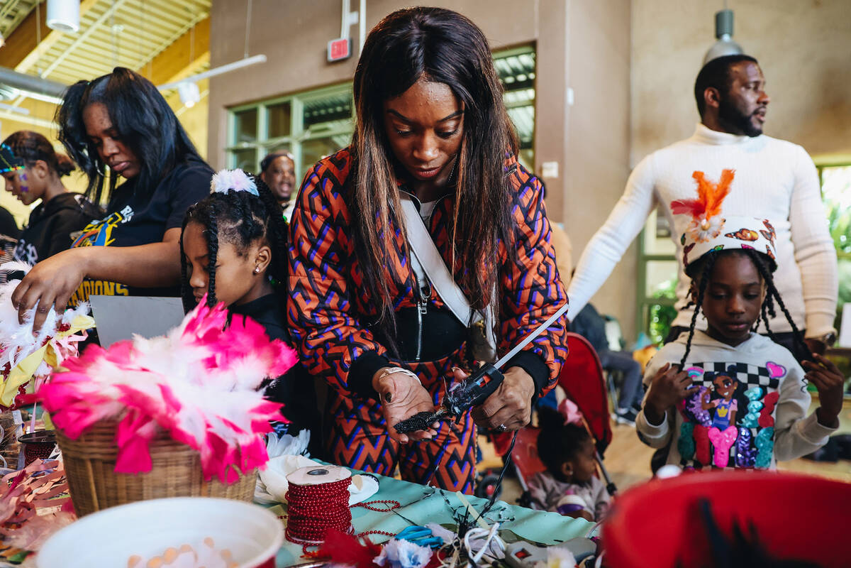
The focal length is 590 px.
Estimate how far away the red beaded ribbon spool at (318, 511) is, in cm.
72.0
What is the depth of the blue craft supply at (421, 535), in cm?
72.3
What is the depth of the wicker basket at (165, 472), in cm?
59.6
